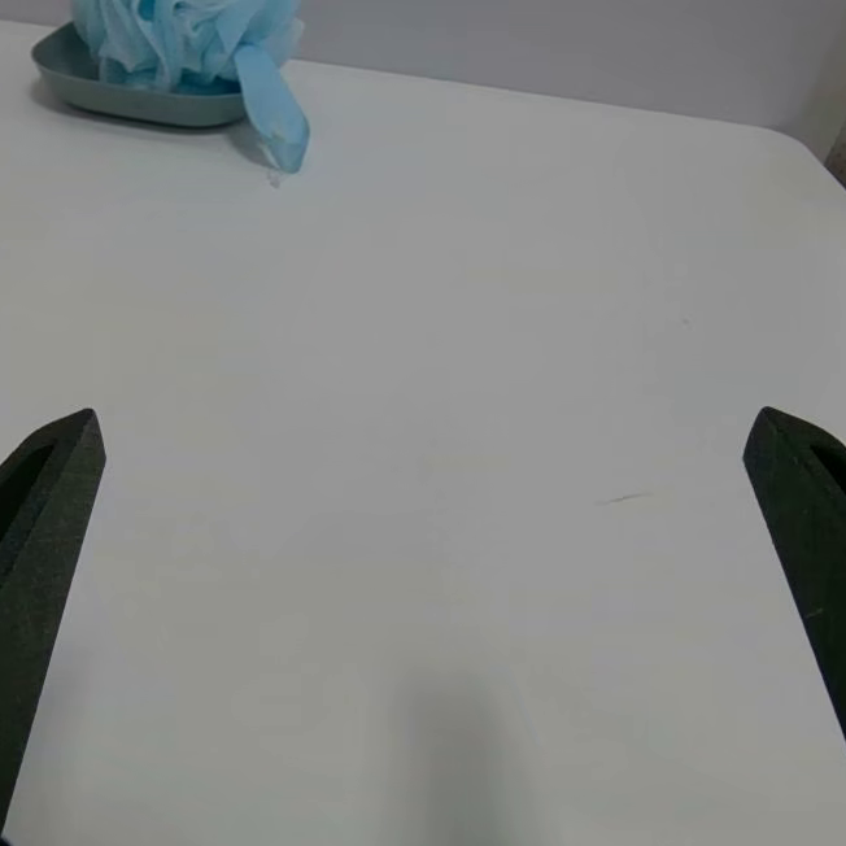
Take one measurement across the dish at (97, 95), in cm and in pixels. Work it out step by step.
True size ≈ 11.6 cm
Edge pixels: (33, 50), (224, 126)
Apparent size = √((224 − 33)² + (126 − 50)²) = 206 px
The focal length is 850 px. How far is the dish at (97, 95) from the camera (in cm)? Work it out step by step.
Distance = focal length × true size ÷ apparent size = 850 × 11.6 ÷ 206 = 47.9 cm
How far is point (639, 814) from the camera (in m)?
0.199
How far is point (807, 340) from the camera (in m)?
0.377
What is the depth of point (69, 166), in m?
0.415
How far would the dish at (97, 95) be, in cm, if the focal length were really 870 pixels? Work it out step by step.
Distance = focal length × true size ÷ apparent size = 870 × 11.6 ÷ 206 = 49.0 cm
